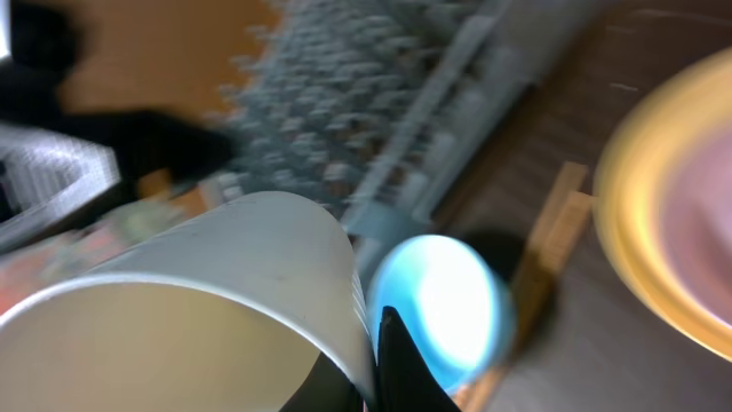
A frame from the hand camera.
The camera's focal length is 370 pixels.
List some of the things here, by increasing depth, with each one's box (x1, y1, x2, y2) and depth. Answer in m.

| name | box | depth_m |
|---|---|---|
| yellow bowl | [595, 49, 732, 360] | 0.245 |
| light blue cup | [367, 235, 516, 395] | 0.318 |
| gray metal dish rack | [214, 0, 604, 282] | 0.448 |

